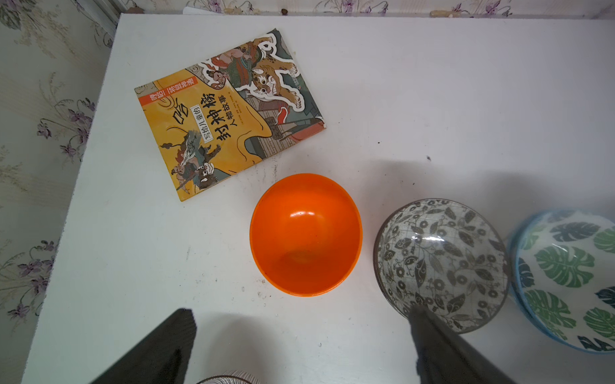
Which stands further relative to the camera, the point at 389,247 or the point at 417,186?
the point at 417,186

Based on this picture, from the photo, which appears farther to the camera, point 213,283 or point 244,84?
point 244,84

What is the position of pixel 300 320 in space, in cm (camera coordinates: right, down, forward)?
(-0.9, 14.8, 27.8)

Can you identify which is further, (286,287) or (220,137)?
(220,137)

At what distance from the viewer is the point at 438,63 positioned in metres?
0.348

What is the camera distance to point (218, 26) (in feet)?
1.228

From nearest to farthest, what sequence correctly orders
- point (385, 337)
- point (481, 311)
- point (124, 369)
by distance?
1. point (124, 369)
2. point (481, 311)
3. point (385, 337)

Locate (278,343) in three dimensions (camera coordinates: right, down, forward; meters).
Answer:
(-0.035, 0.172, 0.273)

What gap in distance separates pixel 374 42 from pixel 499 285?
345 millimetres

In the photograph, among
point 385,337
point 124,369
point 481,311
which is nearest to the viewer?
point 124,369

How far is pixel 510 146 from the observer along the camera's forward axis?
1.037 ft

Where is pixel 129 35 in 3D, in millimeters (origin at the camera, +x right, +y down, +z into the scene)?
(-305, -251, 376)

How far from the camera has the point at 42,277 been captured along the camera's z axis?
1.093 ft

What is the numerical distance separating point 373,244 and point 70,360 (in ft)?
1.316

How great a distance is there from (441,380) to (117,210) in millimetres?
395

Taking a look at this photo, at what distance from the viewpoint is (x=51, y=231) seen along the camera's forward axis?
0.343 m

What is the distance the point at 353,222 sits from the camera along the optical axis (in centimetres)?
22.8

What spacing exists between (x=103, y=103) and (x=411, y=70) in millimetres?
486

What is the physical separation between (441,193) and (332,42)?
271mm

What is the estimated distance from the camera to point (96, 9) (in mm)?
381

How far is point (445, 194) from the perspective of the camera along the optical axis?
0.304 metres

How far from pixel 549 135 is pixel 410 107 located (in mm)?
189

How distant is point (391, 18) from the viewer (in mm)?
368
